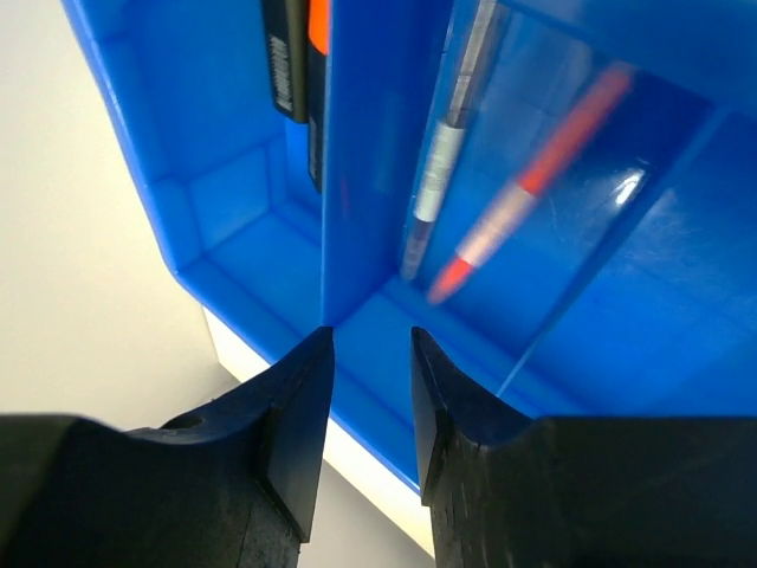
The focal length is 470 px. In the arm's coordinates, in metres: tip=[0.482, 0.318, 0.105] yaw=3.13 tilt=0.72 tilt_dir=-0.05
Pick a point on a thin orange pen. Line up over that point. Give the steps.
Thin orange pen: pixel (516, 198)
Where the gripper would land: (499, 222)
Error right in the image ~ 0.004 m
Error up in the image ~ 0.014 m
Image right, in the arm's axes = (cos(yaw), sin(yaw)) = (cos(3.13), sin(3.13)) = (-1.000, 0.012)
Image up, in the arm's axes = (-sin(yaw), cos(yaw)) = (-0.012, -1.000)
Move = error right * image right + error up * image up = 0.004 * (-1.000, 0.012) + 0.014 * (-0.012, -1.000) = (-0.004, -0.014) m
New position = tip + move = (0.482, 0.318) + (-0.004, -0.014) = (0.478, 0.304) m
Distance to move = sqrt((-0.004)**2 + (-0.014)**2) = 0.015 m
Lined up before moving (within 0.02 m)? 0.015 < 0.02, so yes
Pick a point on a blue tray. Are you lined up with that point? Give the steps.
Blue tray: pixel (627, 302)
Where the gripper would land: (499, 222)
Error right in the image ~ 0.055 m
Error up in the image ~ -0.009 m
Image right, in the arm's axes = (cos(yaw), sin(yaw)) = (cos(3.13), sin(3.13)) = (-1.000, 0.012)
Image up, in the arm's axes = (-sin(yaw), cos(yaw)) = (-0.012, -1.000)
Move = error right * image right + error up * image up = 0.055 * (-1.000, 0.012) + (-0.009) * (-0.012, -1.000) = (-0.055, 0.010) m
New position = tip + move = (0.482, 0.318) + (-0.055, 0.010) = (0.427, 0.328) m
Distance to move = sqrt((-0.055)**2 + 0.010**2) = 0.056 m
Lined up (within 0.02 m)? 0.056 >= 0.02, so no
